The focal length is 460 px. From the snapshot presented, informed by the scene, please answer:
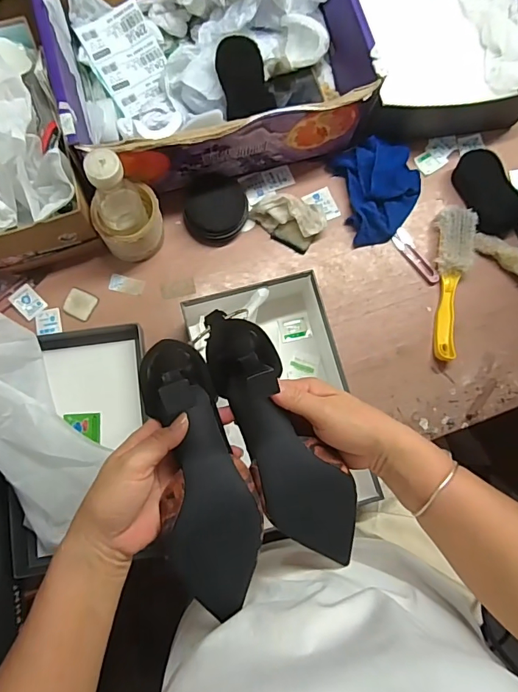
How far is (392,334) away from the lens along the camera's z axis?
0.683 metres

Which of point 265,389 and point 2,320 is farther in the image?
point 2,320

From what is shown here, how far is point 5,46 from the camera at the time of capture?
0.617 metres

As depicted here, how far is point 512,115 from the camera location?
0.714m

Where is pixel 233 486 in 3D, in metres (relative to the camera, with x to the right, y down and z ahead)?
(-0.021, 0.112, 0.365)

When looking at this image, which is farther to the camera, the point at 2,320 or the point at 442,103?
the point at 442,103

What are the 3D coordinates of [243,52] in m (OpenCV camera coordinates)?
(-0.021, -0.394, 0.622)

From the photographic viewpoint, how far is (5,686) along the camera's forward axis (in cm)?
30.8

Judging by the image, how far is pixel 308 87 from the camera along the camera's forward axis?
0.729 metres

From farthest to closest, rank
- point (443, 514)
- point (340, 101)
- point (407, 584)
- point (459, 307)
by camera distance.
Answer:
point (459, 307), point (340, 101), point (407, 584), point (443, 514)

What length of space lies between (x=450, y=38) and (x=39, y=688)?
916mm

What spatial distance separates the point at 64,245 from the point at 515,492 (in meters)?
1.149

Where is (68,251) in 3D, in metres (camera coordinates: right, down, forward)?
(-0.270, -0.133, 0.641)

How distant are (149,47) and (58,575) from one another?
71.3cm

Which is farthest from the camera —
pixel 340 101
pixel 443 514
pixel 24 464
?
pixel 340 101

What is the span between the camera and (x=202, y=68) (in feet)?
2.113

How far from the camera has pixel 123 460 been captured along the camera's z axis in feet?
1.146

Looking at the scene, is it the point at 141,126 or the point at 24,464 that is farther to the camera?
the point at 141,126

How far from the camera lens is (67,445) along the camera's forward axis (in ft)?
1.895

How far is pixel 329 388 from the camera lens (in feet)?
1.311

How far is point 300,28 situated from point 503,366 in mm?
569

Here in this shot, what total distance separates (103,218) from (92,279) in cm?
10.0

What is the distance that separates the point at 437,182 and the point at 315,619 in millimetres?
650
